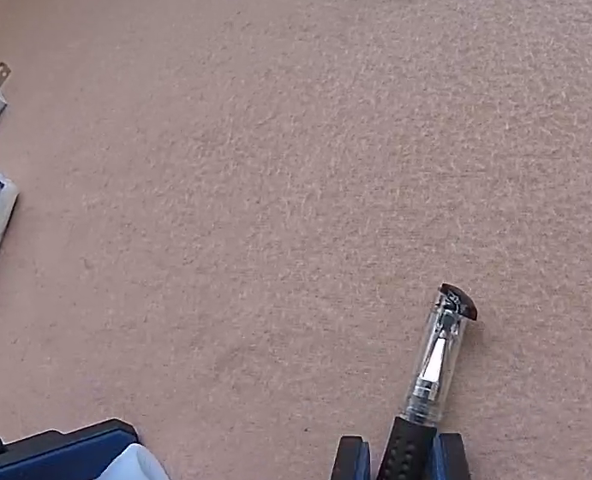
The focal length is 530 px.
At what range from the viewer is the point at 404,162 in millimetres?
150

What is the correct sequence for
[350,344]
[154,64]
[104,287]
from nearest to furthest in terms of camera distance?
[350,344], [104,287], [154,64]

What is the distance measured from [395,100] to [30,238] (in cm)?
16.9

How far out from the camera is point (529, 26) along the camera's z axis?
0.493 feet

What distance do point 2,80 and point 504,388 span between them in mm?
324

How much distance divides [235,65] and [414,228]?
10.4 cm

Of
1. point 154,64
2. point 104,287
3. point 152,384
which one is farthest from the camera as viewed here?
point 154,64

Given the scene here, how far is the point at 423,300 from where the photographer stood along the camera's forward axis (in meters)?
0.133

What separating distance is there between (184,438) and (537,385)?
0.336ft

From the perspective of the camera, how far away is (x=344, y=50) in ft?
0.582

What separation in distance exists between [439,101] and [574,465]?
0.110 meters

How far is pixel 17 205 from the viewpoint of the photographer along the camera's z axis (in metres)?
0.237

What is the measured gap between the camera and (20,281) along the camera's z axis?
21.5 cm

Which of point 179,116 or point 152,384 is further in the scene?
point 179,116

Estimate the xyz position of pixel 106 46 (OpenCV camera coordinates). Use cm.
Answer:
(-10.2, -10.2, 25.2)

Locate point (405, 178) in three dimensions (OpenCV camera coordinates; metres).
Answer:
(0.031, -0.018, 0.148)

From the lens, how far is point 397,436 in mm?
117

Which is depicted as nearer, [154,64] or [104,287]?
[104,287]

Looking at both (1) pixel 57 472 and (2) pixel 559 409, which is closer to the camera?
(2) pixel 559 409

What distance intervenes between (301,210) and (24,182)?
0.536ft

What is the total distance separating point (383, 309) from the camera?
0.448ft

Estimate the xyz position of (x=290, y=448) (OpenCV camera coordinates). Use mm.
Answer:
(-3, 55, 134)

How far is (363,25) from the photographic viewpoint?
179 mm
